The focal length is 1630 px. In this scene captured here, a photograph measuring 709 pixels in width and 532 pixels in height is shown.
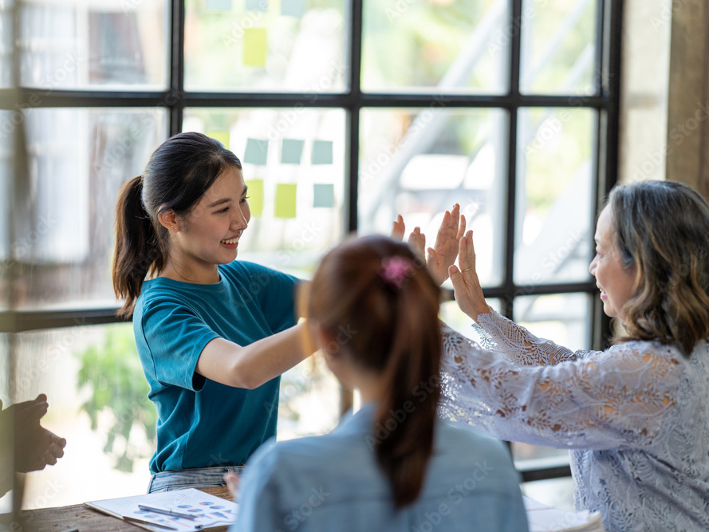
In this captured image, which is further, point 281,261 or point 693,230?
point 281,261

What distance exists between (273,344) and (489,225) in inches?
111

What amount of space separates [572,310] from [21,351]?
255 cm

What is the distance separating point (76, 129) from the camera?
4.65 metres

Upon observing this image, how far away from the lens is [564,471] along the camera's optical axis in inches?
249

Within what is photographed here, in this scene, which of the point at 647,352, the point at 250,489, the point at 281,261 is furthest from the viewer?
the point at 281,261

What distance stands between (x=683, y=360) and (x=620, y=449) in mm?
217

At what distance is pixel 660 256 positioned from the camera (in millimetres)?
2943

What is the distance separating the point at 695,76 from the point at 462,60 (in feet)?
2.85

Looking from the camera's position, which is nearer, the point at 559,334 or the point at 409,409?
the point at 409,409

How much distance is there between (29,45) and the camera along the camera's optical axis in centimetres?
432

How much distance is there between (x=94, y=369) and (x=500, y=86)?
1870 mm

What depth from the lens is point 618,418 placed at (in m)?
2.88

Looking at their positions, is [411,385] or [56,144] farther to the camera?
[56,144]

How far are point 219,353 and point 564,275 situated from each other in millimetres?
3153

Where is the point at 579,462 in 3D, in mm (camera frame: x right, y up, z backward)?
(444, -387, -3211)

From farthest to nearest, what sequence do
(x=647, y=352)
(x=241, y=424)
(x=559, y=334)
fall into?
(x=559, y=334)
(x=241, y=424)
(x=647, y=352)

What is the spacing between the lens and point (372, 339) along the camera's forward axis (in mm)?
2070

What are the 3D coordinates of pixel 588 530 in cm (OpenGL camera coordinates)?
(41, -46, -283)

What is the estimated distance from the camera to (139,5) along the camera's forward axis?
476cm

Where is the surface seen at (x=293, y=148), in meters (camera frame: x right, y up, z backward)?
(-0.20, 0.38, -5.28)

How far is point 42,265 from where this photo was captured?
461 cm

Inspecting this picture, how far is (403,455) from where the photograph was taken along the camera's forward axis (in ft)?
6.70
